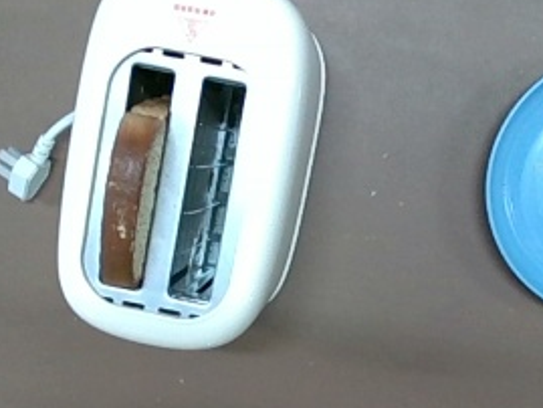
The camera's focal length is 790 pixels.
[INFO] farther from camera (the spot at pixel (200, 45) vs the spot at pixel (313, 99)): The spot at pixel (313, 99)
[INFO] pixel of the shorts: Not in the image
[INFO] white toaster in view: True
